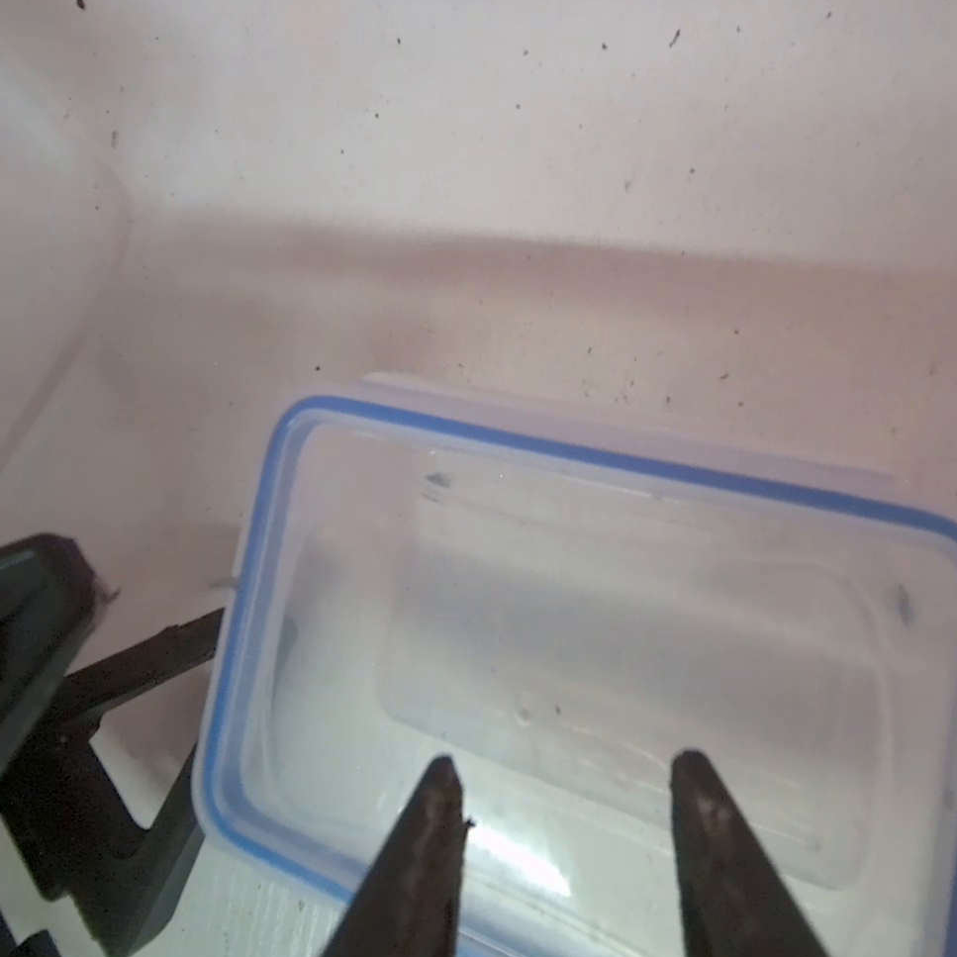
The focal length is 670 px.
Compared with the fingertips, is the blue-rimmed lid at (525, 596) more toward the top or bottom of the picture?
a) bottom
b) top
b)
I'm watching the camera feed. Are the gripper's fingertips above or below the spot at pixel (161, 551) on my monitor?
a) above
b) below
b)
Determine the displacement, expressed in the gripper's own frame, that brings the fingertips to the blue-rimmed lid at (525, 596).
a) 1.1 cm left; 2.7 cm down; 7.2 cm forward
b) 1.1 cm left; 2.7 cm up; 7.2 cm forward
a)
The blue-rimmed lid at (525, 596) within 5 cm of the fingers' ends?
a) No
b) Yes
a)
